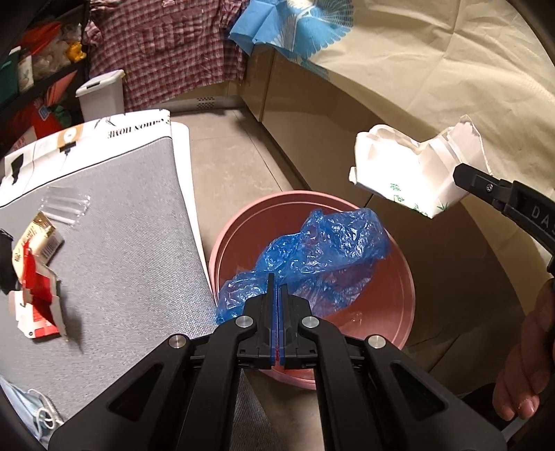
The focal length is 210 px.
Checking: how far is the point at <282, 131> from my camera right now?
670 mm.
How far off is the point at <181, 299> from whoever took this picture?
Roughly 136 mm from the viewpoint.
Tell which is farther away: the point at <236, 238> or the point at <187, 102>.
The point at <187, 102> is deeper.
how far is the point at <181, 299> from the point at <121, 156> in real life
229 mm or so.
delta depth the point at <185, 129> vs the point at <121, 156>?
That's about 78 mm.
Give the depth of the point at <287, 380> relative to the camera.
Close to 149 mm.
